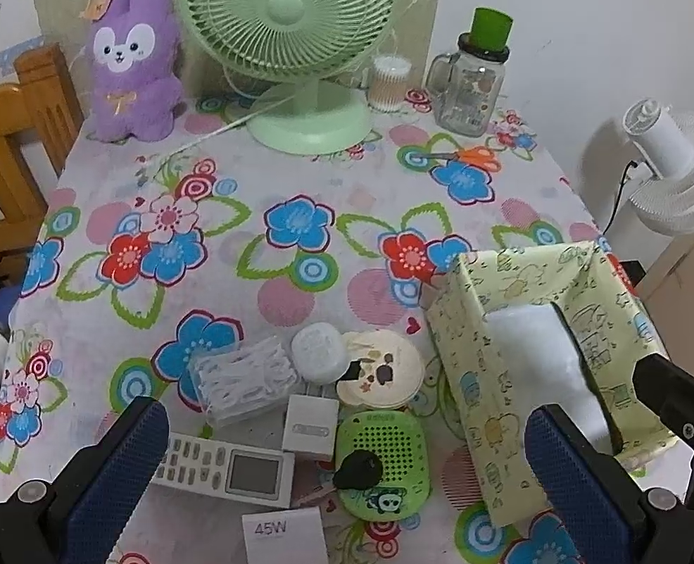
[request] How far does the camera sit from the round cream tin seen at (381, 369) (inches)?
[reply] 14.3 in
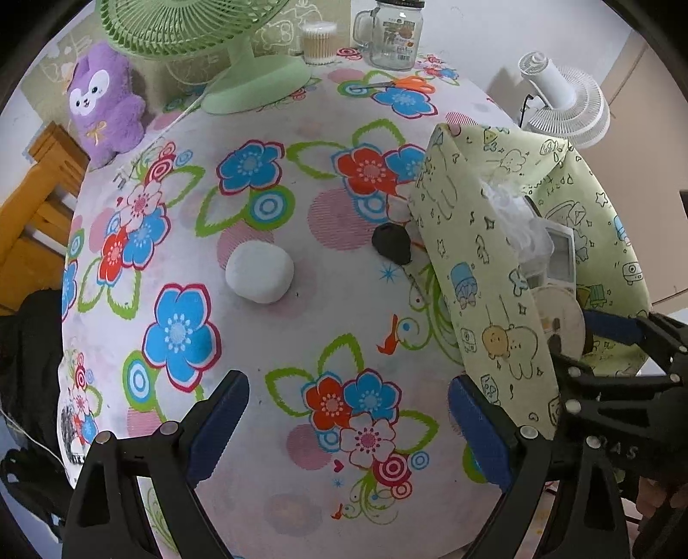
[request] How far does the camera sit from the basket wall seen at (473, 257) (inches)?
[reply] 5.4 in
